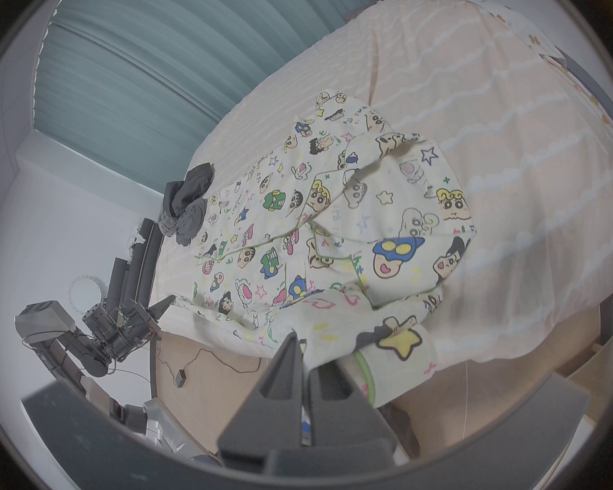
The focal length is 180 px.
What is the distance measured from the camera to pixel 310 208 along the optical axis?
25.7 centimetres

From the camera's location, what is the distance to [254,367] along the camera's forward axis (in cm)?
77.3

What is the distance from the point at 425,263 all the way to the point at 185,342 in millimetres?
1835

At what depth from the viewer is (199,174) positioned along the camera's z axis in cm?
65.5

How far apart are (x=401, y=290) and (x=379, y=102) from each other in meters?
0.335

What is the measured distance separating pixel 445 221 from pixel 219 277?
406 mm

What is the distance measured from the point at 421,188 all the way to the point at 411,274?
111mm

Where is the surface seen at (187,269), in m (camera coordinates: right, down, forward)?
(-0.412, 0.088, 0.536)

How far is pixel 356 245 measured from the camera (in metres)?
0.203

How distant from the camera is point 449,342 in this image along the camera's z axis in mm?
136

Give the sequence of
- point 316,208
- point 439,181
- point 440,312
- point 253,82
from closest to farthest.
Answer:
point 440,312 < point 439,181 < point 316,208 < point 253,82

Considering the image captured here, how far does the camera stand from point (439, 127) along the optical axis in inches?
7.39

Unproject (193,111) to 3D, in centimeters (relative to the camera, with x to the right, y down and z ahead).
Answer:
(-104.9, -124.7, 121.1)

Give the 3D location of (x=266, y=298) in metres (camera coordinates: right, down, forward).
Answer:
(-0.065, 0.087, 0.277)

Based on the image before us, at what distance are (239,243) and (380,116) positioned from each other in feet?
1.186

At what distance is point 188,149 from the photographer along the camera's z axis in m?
1.590

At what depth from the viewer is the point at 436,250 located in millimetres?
142

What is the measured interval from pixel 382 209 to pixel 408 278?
9.6 centimetres

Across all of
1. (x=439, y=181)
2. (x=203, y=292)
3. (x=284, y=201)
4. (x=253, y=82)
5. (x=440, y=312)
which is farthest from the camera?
(x=253, y=82)

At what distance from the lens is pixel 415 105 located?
0.715 feet

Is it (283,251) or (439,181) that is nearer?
(439,181)

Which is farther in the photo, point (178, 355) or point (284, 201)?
point (178, 355)

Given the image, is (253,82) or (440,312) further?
(253,82)
